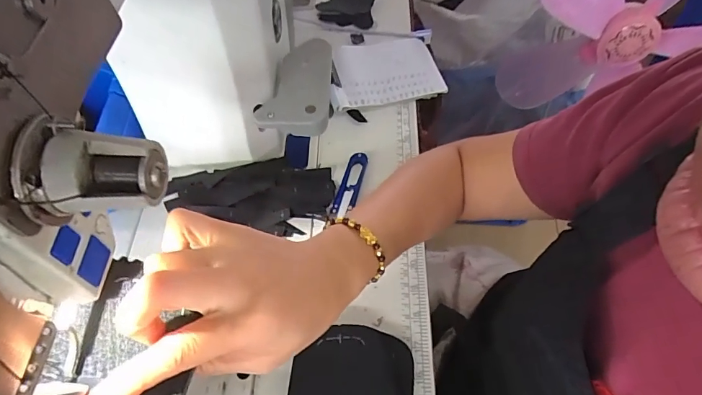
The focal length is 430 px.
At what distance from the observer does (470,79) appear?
75.5 centimetres

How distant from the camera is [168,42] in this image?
13.64 inches

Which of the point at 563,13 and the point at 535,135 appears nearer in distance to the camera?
the point at 535,135

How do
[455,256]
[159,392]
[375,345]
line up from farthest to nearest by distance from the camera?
[455,256] → [375,345] → [159,392]

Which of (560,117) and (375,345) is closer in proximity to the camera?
(560,117)

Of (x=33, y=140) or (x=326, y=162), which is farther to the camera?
(x=326, y=162)

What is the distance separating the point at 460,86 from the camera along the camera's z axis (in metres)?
0.775

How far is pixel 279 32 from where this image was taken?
16.71 inches

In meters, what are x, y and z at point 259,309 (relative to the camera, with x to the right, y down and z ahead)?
(-0.043, 0.053, 0.203)

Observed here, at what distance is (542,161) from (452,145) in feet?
0.348

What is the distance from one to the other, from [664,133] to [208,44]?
32.1 cm

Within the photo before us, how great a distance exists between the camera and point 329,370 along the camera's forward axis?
354 mm

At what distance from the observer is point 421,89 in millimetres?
516

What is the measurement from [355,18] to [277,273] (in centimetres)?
46.9

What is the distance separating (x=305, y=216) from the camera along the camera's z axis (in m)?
0.443

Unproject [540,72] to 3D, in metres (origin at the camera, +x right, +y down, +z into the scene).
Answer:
(0.242, -0.160, 0.547)

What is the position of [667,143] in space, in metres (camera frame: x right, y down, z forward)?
(0.165, -0.028, 0.223)

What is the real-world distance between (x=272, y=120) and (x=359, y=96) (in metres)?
0.147

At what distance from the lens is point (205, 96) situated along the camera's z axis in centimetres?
39.4

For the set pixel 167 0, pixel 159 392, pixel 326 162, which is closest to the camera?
pixel 159 392

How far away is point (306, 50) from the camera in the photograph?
0.437 metres

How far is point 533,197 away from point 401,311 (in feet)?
0.515

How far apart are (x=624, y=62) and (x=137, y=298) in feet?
1.928
